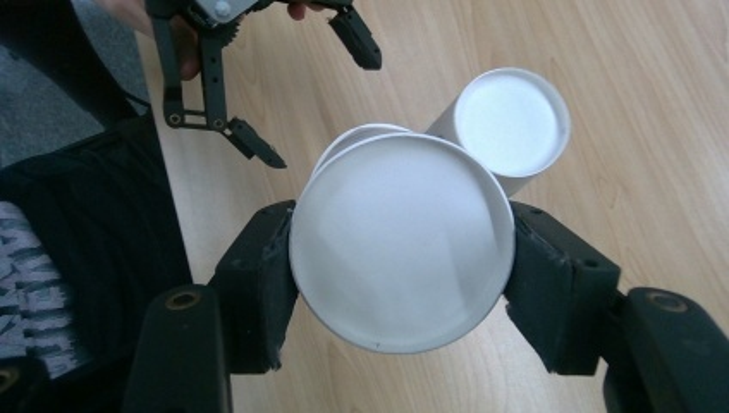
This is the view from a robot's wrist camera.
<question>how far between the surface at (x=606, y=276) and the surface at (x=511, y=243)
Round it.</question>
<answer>2 centimeters</answer>
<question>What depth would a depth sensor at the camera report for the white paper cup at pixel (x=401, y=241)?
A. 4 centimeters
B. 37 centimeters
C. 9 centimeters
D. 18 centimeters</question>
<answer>C.</answer>
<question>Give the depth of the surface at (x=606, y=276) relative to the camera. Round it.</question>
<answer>7 centimeters</answer>
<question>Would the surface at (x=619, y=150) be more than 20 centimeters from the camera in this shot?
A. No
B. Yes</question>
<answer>B.</answer>
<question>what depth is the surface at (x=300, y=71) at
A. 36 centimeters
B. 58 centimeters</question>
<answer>A.</answer>
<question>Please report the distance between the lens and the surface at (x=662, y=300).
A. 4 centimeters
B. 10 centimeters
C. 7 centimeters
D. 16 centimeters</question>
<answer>C.</answer>
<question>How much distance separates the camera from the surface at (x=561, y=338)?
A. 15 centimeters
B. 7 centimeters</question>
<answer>B.</answer>
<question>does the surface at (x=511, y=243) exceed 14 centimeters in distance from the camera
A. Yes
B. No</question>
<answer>B.</answer>
